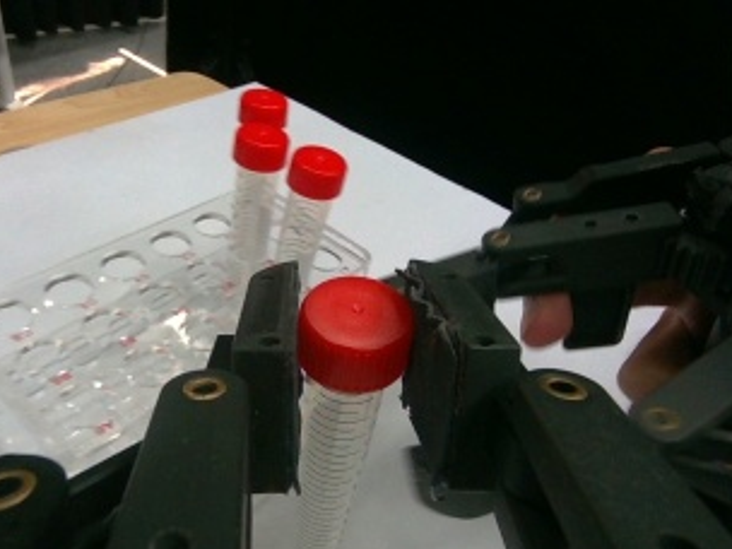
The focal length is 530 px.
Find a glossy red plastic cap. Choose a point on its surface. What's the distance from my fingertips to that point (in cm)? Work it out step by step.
Where the fingertips would meet: pixel (348, 324), depth ~ 11.4 cm
Glossy red plastic cap: pixel (316, 176), depth ~ 18.3 cm
Ahead = object depth - fingertip depth = 18.3 - 11.4 = 6.9 cm
Right of the fingertips ~ -0.5 cm
Down from the fingertips ~ -4.7 cm
Straight-line distance = sqrt(ahead**2 + right**2 + down**2) = sqrt(6.9**2 + (-0.5)**2 + (-4.7)**2) = 8.4 cm
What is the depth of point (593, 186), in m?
0.151
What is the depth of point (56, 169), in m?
0.376
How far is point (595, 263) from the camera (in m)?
0.145
